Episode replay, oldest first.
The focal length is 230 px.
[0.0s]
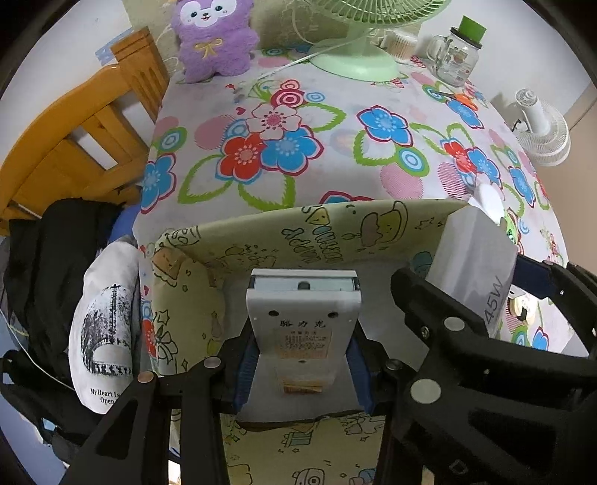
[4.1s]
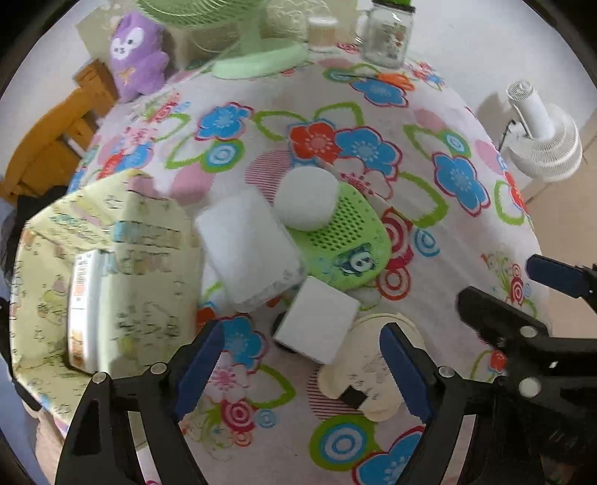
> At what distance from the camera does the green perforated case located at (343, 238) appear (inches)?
6.8 inches
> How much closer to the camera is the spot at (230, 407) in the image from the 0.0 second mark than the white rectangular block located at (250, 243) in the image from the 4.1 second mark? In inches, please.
3.6 inches
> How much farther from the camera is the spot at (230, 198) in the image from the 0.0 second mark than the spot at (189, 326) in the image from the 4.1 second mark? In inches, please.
3.0 inches
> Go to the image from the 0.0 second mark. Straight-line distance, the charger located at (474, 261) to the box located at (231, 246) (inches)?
4.9 inches
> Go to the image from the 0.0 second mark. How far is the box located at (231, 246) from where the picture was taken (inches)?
4.9 inches
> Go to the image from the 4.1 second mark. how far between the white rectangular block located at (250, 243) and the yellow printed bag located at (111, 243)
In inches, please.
3.6 inches
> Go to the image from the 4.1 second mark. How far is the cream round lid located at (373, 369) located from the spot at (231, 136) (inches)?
10.4 inches
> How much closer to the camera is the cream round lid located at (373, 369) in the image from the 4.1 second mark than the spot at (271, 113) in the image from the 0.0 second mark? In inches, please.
4.4 inches
